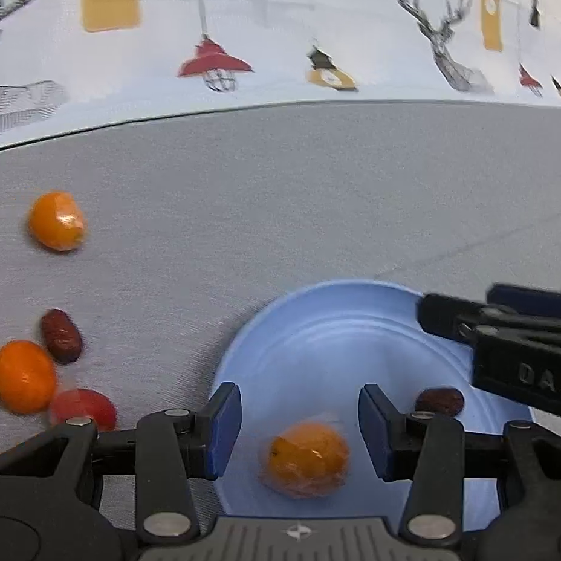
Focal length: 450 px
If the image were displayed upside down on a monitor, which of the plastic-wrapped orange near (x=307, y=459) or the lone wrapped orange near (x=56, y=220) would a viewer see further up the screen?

the plastic-wrapped orange

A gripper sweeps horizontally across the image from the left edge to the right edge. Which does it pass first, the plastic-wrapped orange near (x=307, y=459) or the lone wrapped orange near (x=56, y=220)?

the lone wrapped orange

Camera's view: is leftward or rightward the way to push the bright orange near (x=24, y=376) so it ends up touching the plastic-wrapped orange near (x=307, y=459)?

rightward

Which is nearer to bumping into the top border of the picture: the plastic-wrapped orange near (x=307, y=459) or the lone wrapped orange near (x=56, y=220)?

the lone wrapped orange

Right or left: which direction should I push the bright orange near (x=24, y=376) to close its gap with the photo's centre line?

right

